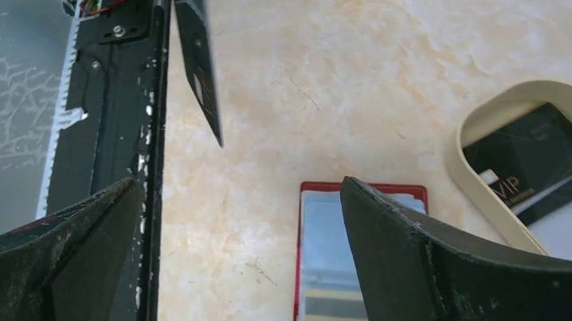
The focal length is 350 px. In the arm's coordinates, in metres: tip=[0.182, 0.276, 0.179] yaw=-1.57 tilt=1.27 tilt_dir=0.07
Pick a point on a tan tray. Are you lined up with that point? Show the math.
Tan tray: pixel (535, 92)
Where the gripper would land, going straight down: (283, 234)
Error right in the image ≈ 0.202 m
Error up in the image ≈ 0.095 m
Image right, in the arm's axes = (cos(yaw), sin(yaw)) = (cos(-1.57), sin(-1.57)) = (0.001, -1.000)
Image up, in the arm's axes = (-sin(yaw), cos(yaw)) = (1.000, 0.001)
Move = error right × image right + error up × image up = 0.202 × (0.001, -1.000) + 0.095 × (1.000, 0.001) = (0.095, -0.202) m
New position = tip + move = (0.182, 0.276) + (0.095, -0.202) = (0.277, 0.074) m
Length of the move = √(0.095² + (-0.202)²) = 0.223 m
Lined up (within 0.02 m)? 0.223 ≥ 0.02, so no
